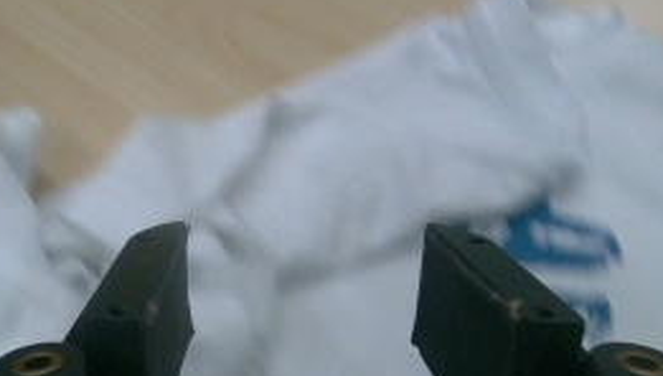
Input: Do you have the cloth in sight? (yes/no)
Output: Yes.
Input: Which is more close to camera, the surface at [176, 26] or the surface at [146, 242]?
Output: The closer one is the surface at [146, 242].
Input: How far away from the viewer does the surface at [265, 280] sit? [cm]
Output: Around 17.2 centimeters.
